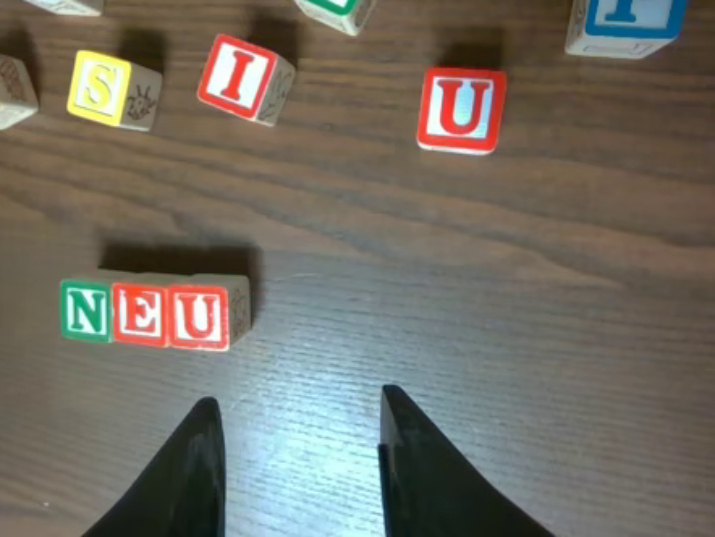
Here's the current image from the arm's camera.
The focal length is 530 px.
<question>If someone pokes the right side of the block at (249, 76) from the camera's perspective, does it slide closer or farther with respect to the red-edged cube at (465, 93)? Return JSON.</question>
<answer>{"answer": "farther"}</answer>
<question>To set a block down between the block at (249, 76) and the red-edged cube at (465, 93) in the image, which side of the red-edged cube at (465, 93) should it go on, left or right? Return JSON.</question>
<answer>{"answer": "left"}</answer>
